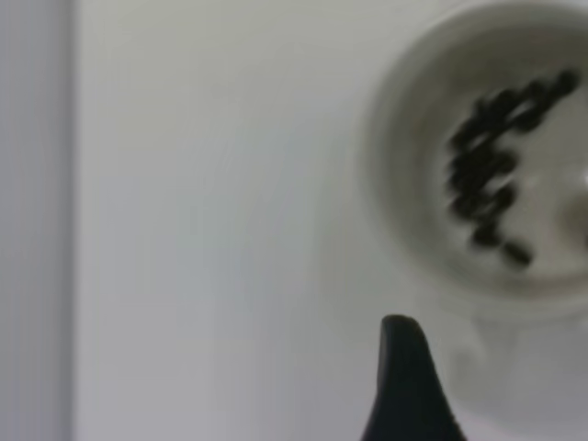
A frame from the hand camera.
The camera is 24.8 centimetres above the table.
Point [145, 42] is 0.0 centimetres above the table.
